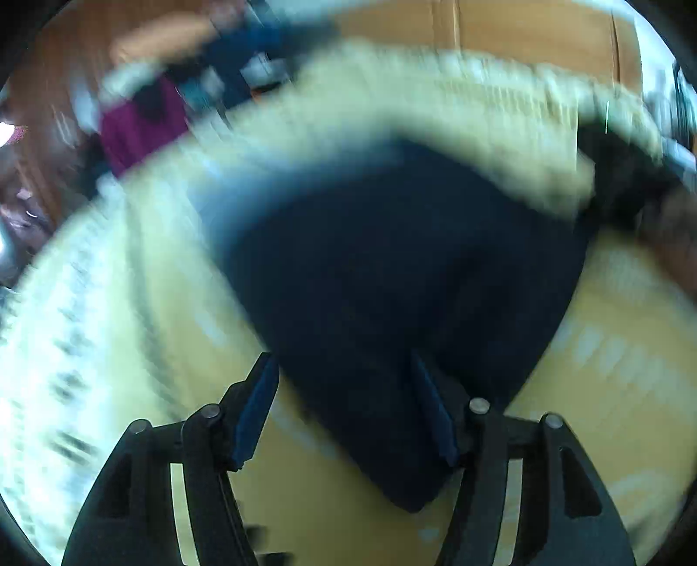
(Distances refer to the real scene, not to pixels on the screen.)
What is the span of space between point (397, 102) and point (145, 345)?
68.6 cm

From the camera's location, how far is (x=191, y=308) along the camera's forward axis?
196mm

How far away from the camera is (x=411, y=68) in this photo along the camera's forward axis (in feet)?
2.011

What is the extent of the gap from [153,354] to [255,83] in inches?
50.35

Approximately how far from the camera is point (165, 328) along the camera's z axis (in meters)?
0.187

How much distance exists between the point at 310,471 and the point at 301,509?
2.1cm

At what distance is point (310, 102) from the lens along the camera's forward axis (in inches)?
27.52

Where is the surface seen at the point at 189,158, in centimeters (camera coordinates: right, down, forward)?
(-47.4, -40.6, 63.5)

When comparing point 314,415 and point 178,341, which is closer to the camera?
point 314,415

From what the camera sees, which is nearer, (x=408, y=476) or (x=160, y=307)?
(x=408, y=476)

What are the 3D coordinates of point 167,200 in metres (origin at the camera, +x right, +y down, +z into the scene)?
(-0.331, -0.172, 0.396)

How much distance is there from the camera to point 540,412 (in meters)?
0.100

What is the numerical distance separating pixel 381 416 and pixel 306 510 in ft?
0.195

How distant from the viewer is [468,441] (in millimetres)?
62

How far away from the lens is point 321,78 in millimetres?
787

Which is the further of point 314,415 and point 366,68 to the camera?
point 366,68

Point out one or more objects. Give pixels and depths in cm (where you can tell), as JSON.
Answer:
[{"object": "blanket", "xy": [131, 326], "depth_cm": 19.6}, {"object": "purple cloth", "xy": [139, 131]}, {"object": "wooden headboard", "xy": [522, 34]}]

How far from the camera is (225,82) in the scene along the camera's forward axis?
35.34 inches
